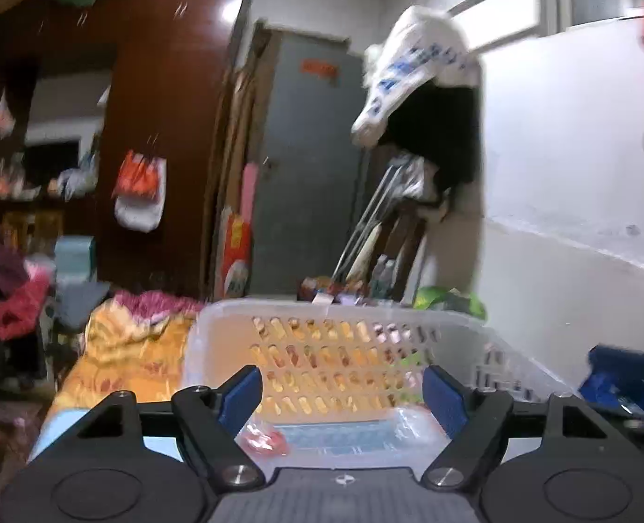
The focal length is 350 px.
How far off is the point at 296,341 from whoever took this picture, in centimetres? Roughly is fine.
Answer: 31 cm
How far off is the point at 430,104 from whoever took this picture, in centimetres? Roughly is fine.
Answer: 113 cm
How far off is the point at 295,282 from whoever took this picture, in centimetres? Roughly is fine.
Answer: 274 cm
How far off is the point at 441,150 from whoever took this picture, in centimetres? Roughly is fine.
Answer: 117 cm
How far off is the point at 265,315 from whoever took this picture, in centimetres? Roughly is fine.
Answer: 30 cm
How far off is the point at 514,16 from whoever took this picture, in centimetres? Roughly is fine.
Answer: 94 cm
